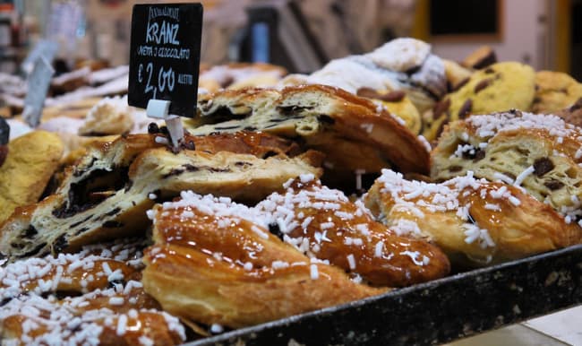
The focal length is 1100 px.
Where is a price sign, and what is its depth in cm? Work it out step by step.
Pixel: (37, 90)
Opposite edges: (29, 125), (44, 58)
Span in the image = sqrt((44 - 29)**2 + (125 - 58)**2) = 69 px
Physical span ~ 7.0 cm
Depth = focal length * physical span / span in the image = 1100 * 7.0 / 69 = 111.6 cm
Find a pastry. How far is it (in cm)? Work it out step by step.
Pixel: (234, 267)
Opposite edges: (146, 249), (384, 290)
Span in the image = sqrt((384 - 146)**2 + (290 - 249)**2) = 242 px
Physical span ~ 12.6 cm
Depth = focal length * physical span / span in the image = 1100 * 12.6 / 242 = 57.3 cm
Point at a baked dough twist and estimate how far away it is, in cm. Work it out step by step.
Pixel: (350, 236)
Opposite edges: (268, 198), (440, 277)
Span in the image = sqrt((440 - 268)**2 + (277 - 198)**2) = 189 px
Physical span ~ 10.7 cm
Depth = focal length * physical span / span in the image = 1100 * 10.7 / 189 = 62.3 cm
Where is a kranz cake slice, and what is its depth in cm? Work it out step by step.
Pixel: (319, 126)
Opposite edges: (199, 99), (426, 151)
Span in the image = sqrt((426 - 199)**2 + (151 - 99)**2) = 233 px
Physical span ~ 15.3 cm
Depth = focal length * physical span / span in the image = 1100 * 15.3 / 233 = 72.2 cm
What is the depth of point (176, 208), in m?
0.594
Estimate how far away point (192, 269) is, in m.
0.563
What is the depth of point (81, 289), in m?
0.613
